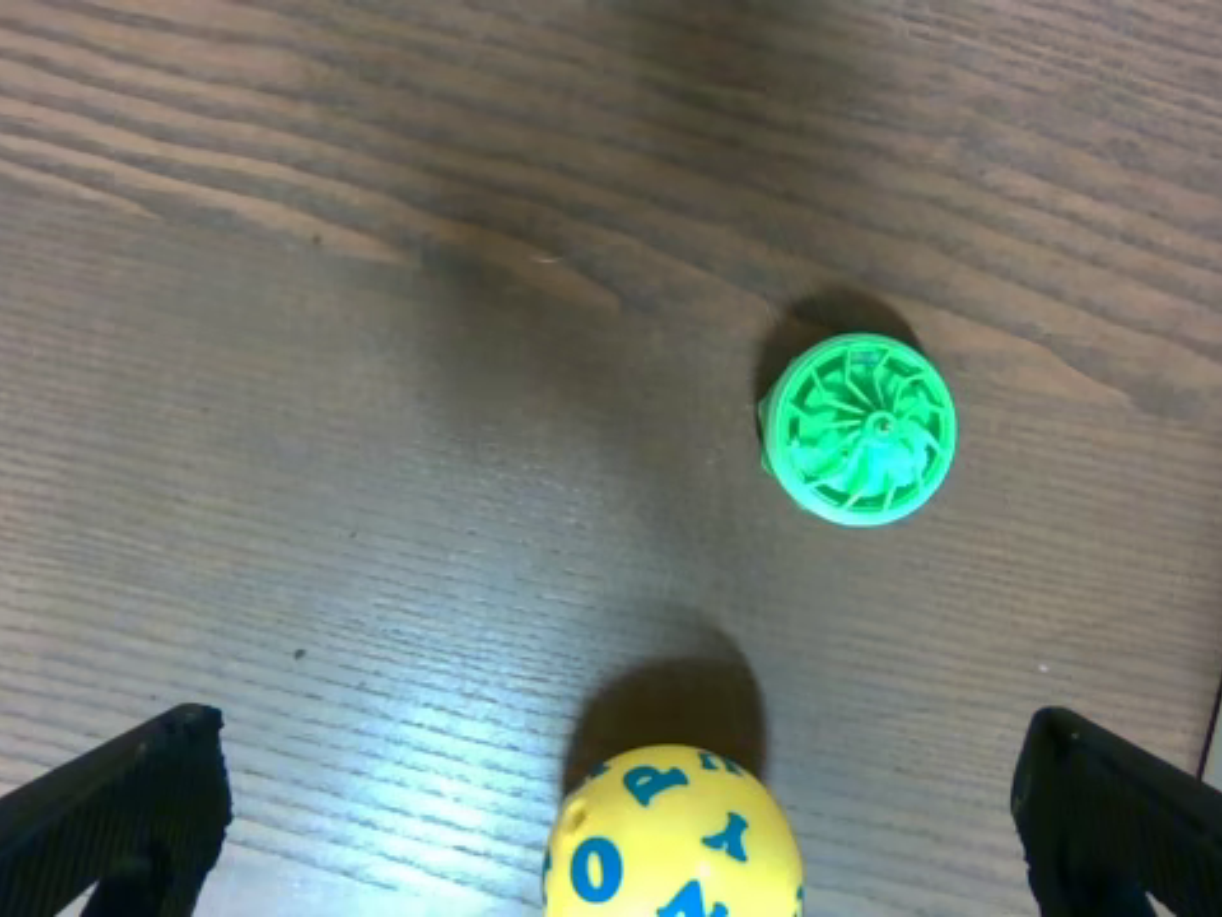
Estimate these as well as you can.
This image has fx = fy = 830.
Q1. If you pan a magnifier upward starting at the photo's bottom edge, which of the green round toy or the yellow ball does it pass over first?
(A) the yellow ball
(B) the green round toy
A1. (A)

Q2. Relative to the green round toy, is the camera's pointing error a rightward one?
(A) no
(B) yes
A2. (A)

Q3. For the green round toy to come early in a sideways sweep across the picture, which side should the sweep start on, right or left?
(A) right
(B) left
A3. (A)

